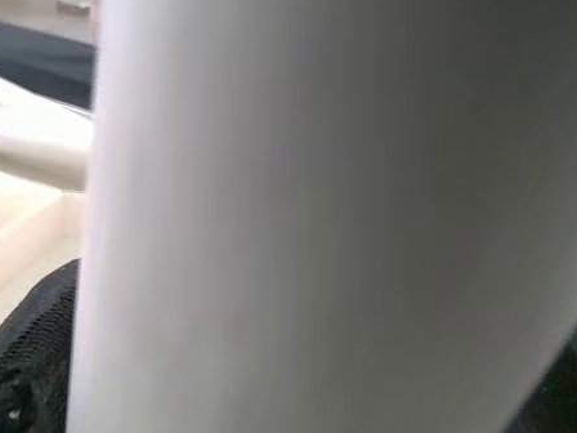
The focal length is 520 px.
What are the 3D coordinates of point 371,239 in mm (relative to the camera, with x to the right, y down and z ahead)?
(8, 2, 49)

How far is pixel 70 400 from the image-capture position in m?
0.07

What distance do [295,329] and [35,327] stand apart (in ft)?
0.12

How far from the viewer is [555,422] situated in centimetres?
7.1

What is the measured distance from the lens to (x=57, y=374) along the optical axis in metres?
0.07

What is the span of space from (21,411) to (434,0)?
6.2 cm

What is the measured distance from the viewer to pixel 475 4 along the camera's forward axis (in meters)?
0.04

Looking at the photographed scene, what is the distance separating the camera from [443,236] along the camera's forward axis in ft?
0.16

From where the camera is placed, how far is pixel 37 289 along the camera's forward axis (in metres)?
0.07

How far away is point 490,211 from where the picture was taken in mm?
49

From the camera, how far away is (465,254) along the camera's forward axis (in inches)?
1.97

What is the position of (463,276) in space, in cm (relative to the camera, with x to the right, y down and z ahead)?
(1.7, 0.6, 5.1)

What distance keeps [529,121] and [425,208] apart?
0.01 m

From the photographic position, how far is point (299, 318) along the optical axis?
0.05 meters

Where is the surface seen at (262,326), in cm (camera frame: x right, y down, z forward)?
(-0.3, 1.1, 5.3)

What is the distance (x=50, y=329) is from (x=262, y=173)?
0.128ft

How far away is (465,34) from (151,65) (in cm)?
3.0

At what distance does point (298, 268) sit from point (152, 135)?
0.065 feet
